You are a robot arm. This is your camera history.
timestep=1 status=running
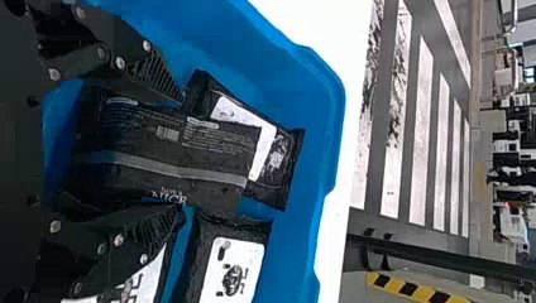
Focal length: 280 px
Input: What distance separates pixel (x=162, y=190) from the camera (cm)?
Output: 18.3 cm
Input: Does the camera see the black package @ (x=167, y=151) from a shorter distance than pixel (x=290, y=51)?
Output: yep
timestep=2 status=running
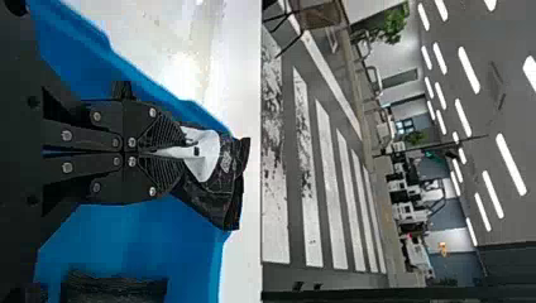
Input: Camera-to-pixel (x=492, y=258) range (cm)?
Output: 110.9 cm
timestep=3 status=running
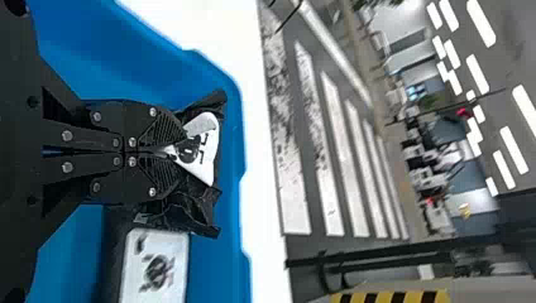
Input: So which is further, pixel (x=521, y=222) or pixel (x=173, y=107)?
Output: pixel (x=521, y=222)
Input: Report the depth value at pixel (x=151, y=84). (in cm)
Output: 30.1 cm
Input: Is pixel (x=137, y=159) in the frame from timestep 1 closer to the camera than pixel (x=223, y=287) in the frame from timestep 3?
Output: yep
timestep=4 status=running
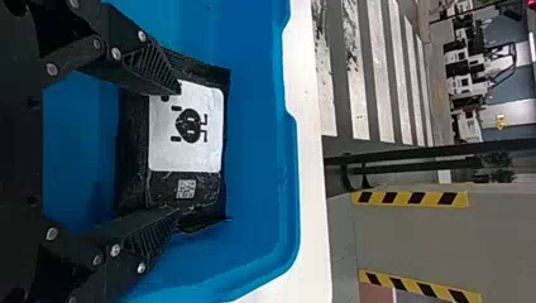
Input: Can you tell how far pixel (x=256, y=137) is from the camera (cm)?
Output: 22.2 cm
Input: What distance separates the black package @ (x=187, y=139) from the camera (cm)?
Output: 18.7 cm
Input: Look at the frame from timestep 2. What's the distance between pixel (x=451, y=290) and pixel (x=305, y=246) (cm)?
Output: 136.5 cm
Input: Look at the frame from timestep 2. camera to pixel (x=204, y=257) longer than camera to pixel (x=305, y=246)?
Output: nope
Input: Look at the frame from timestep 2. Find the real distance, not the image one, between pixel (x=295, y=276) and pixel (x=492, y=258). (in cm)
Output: 129.9 cm
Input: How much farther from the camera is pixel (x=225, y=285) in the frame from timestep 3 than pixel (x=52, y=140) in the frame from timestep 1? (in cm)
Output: 7.6 cm
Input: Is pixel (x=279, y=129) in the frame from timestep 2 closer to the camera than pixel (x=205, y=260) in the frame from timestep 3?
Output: nope
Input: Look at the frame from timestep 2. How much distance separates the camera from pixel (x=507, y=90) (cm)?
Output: 398.9 cm
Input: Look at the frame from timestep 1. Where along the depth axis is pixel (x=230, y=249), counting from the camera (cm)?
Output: 22.3 cm
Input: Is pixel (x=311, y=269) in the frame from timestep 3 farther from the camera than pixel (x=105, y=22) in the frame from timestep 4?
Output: yep
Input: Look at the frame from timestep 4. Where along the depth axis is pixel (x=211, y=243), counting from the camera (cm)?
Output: 21.1 cm
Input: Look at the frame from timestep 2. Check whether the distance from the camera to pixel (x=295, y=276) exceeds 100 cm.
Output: yep
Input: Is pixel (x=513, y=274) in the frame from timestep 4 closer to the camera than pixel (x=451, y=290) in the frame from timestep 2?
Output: nope
